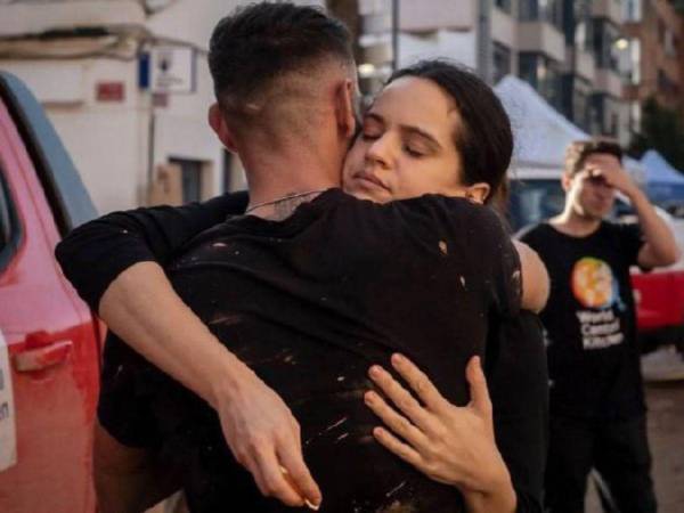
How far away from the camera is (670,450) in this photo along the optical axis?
8648 millimetres

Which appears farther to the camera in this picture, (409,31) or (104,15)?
(409,31)

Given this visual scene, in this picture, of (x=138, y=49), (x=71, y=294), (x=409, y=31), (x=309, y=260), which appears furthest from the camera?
(x=409, y=31)

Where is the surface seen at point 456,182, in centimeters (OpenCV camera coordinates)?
(17, -11, 202)

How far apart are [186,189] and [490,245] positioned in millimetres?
18066

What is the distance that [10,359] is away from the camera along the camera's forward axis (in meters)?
2.80

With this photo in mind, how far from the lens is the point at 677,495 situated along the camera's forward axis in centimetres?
728

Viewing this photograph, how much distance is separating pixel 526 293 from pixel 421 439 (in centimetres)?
31

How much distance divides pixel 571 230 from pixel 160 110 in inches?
528

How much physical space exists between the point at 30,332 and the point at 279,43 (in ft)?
4.16

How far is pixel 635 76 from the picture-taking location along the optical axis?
58.8 metres

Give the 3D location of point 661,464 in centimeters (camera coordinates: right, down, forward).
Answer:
(192, 125, 820)

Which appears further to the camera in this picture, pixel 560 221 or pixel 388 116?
pixel 560 221

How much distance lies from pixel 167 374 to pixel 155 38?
16.6 metres

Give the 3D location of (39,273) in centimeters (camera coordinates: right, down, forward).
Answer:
(-69, 4, 313)

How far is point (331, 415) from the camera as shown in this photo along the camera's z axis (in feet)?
5.73

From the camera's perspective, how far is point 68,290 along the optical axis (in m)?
3.16

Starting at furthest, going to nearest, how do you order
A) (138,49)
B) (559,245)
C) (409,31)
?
(409,31) > (138,49) > (559,245)

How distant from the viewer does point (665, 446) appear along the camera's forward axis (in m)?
8.79

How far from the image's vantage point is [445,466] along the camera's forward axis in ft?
5.92

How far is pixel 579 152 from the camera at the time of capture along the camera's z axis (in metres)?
5.32

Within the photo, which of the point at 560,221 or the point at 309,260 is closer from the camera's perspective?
the point at 309,260

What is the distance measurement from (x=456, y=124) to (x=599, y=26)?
47472 millimetres
